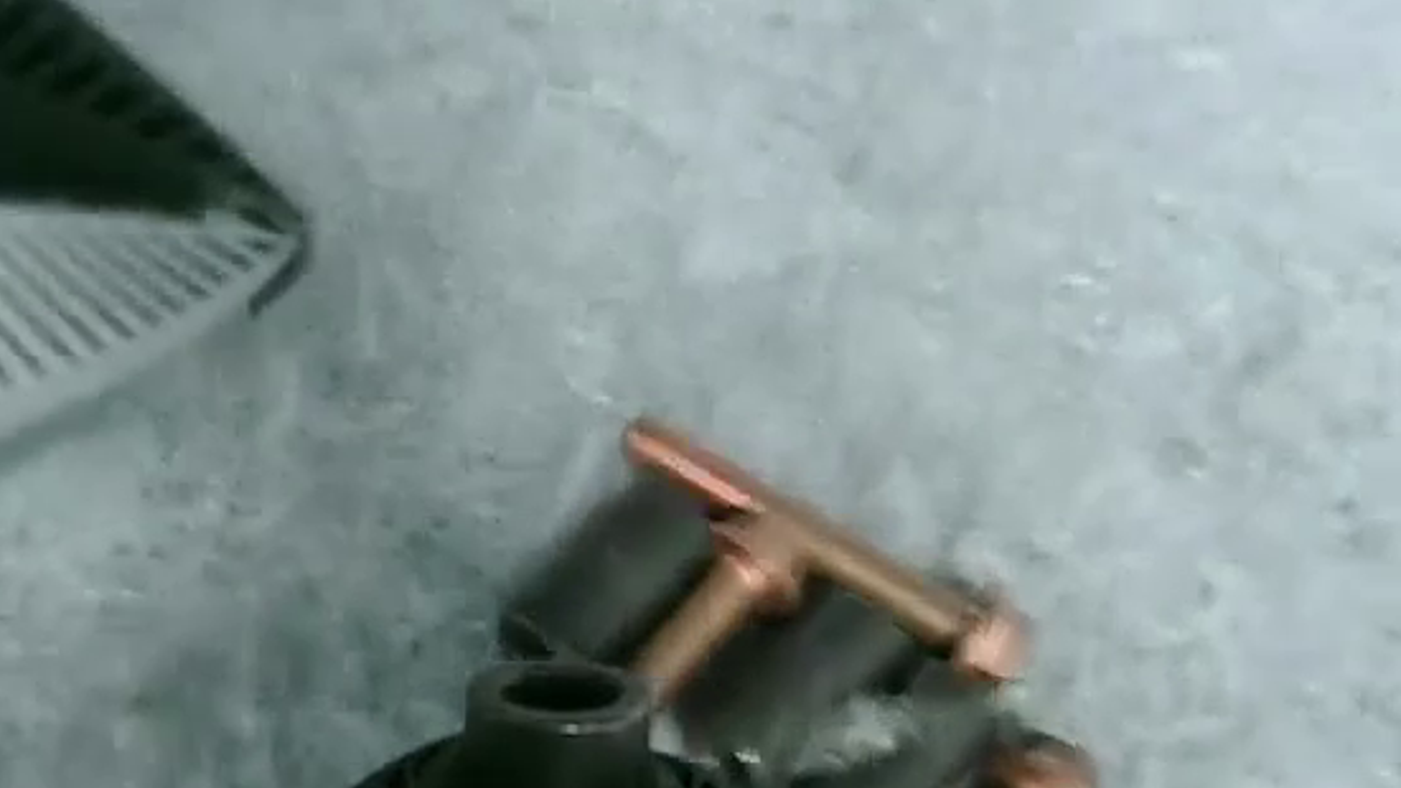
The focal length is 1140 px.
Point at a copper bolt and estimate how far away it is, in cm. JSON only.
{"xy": [980, 634], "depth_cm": 18.6}
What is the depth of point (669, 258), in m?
0.23
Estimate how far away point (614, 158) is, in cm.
23.6
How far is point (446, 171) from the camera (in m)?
0.23
